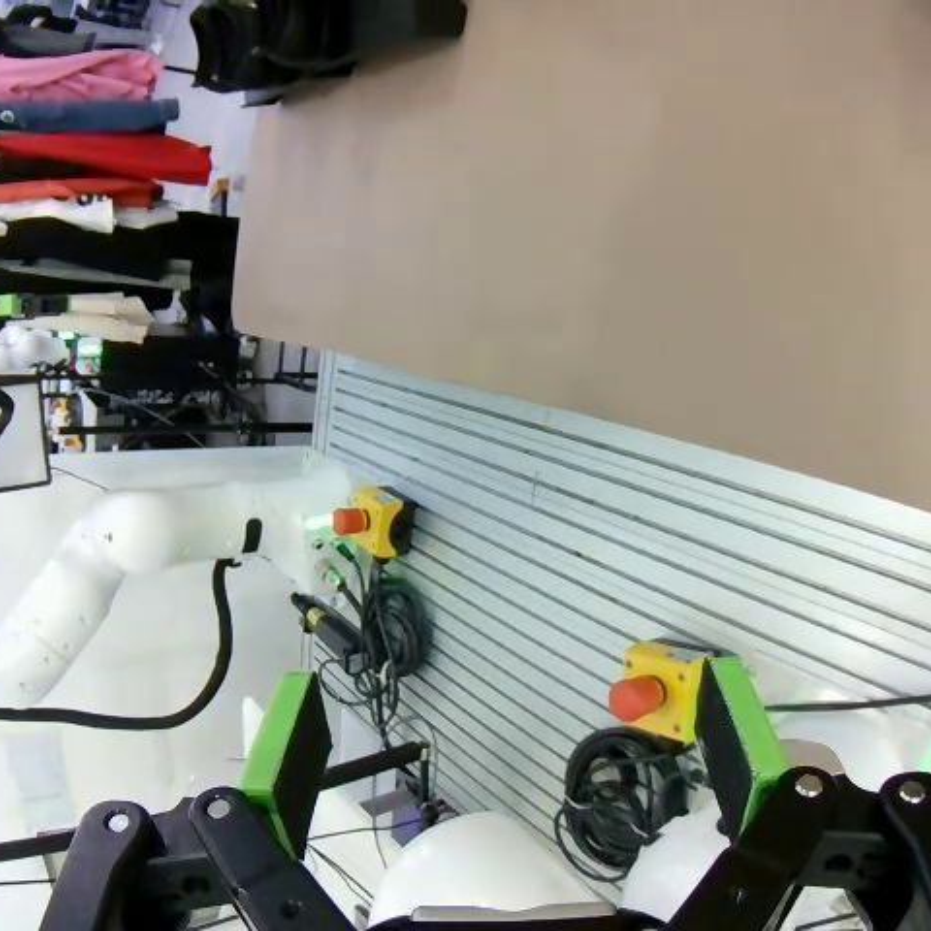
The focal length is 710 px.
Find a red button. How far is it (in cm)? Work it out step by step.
Position in the image: (637, 697)
Opposite edges: (611, 709), (659, 685)
Apparent size = √((659 - 611)² + (709 - 685)²) = 54 px
Physical size ≈ 4.8 cm
Depth = focal length · physical size / apparent size = 710 · 4.8 / 54 = 63.1 cm
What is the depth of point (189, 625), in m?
2.02
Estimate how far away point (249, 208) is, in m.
1.02
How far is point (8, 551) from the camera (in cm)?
159.4
